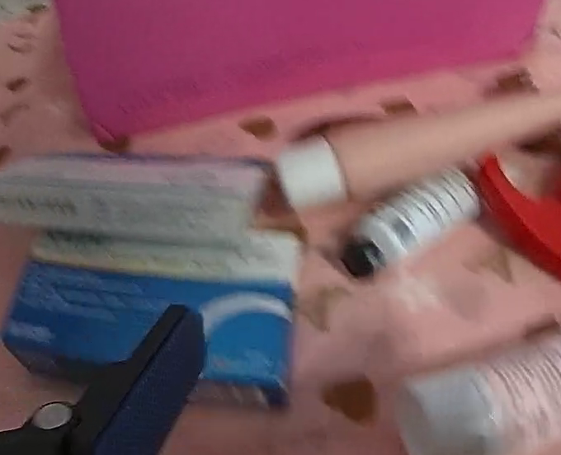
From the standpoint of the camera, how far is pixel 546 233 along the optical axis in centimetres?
18.0

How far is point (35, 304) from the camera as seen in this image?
0.540 ft

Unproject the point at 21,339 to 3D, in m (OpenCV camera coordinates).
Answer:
(-0.090, 0.039, 0.156)

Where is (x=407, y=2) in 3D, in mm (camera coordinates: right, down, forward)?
(62, -115, 236)

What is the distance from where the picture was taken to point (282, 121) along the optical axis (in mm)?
256

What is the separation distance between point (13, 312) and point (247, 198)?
0.095m

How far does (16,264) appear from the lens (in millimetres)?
205

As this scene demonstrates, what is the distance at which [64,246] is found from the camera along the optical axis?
0.180 m

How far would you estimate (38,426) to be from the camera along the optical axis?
0.074 metres

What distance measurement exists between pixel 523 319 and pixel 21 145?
0.864ft

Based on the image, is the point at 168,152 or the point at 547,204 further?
the point at 168,152

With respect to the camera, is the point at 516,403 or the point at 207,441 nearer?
the point at 516,403

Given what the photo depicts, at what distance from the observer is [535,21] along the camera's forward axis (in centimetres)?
26.7

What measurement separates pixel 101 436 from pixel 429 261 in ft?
0.494

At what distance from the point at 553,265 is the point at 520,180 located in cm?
5.2

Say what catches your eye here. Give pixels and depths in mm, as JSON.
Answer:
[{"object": "pale tube", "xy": [504, 405], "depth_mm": 123}, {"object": "open pink box", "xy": [306, 1], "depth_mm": 223}, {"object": "small white bottle", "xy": [413, 223], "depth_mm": 186}, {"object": "long pink tube", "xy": [438, 141], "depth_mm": 193}]

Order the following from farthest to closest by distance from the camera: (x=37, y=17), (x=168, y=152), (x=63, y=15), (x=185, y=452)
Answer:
1. (x=37, y=17)
2. (x=168, y=152)
3. (x=63, y=15)
4. (x=185, y=452)

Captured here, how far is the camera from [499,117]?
0.639ft
